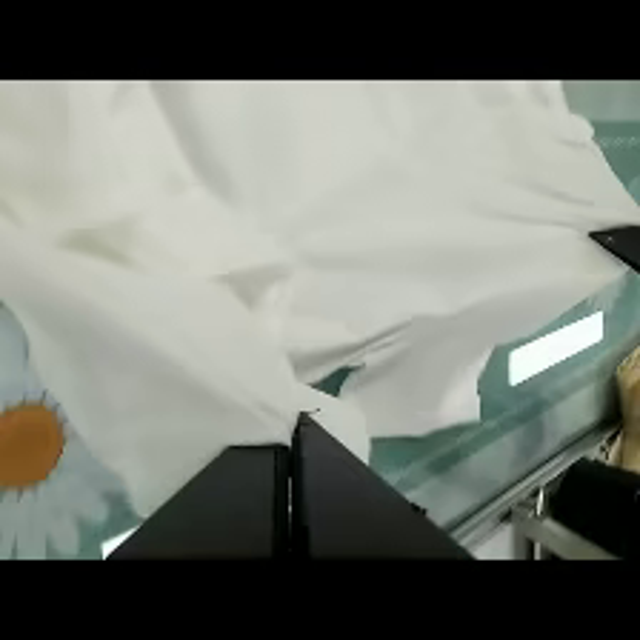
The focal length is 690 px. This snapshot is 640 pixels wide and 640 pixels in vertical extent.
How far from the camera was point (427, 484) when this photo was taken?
1.799ft

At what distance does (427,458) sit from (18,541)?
1.063 feet

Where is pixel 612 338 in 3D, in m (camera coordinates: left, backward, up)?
(-0.353, -0.769, -0.008)

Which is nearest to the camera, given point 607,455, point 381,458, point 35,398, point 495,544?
point 35,398

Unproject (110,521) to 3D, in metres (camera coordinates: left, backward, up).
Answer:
(0.096, -0.351, -0.098)

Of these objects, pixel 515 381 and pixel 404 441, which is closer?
pixel 404 441

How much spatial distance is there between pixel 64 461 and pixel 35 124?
0.504 feet

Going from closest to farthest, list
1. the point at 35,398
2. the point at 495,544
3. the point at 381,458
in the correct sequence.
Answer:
the point at 35,398 < the point at 381,458 < the point at 495,544

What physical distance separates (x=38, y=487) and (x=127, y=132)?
0.170m

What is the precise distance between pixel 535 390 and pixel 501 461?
0.080 m

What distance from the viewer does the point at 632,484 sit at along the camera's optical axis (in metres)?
0.646

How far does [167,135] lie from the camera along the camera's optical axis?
0.329m

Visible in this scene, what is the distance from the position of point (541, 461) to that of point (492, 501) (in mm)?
94

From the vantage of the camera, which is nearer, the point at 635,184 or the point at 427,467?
the point at 427,467

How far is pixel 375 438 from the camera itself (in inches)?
19.39

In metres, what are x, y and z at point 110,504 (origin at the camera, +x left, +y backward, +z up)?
(0.095, -0.348, -0.088)

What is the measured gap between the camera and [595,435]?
755 mm

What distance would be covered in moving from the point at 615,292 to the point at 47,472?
2.112 feet

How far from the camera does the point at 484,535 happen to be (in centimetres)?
60.6

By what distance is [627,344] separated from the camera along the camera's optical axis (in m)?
0.801

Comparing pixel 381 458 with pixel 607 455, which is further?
pixel 607 455

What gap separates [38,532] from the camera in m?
0.324

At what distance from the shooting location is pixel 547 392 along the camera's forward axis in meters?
0.675
